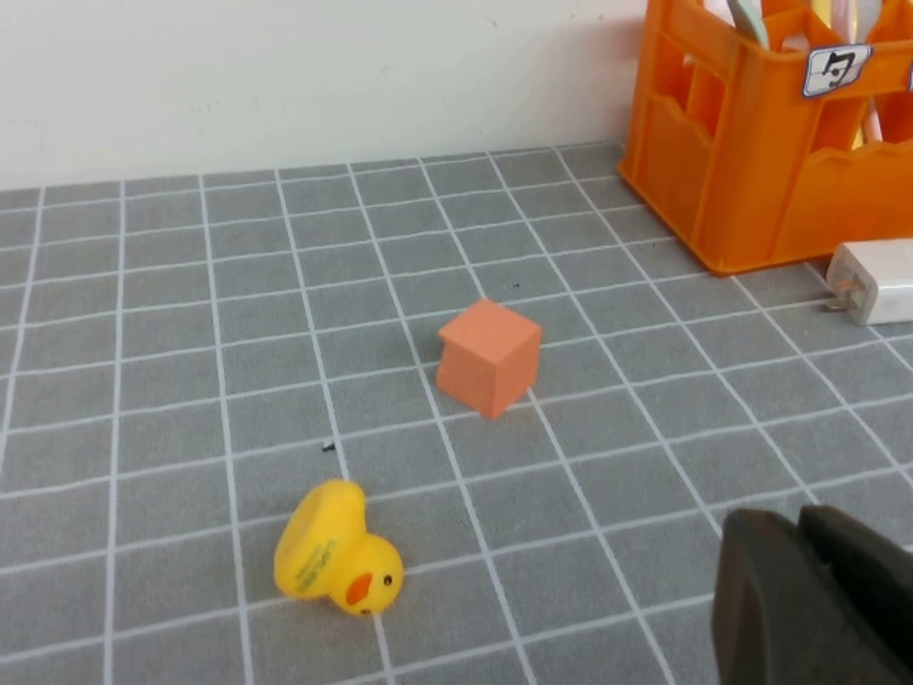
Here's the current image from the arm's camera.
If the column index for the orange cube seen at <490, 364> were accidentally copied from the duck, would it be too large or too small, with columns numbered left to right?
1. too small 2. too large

1.

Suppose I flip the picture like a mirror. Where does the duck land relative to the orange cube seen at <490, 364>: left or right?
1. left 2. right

2.

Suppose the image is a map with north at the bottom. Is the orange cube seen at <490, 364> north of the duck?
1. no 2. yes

1.

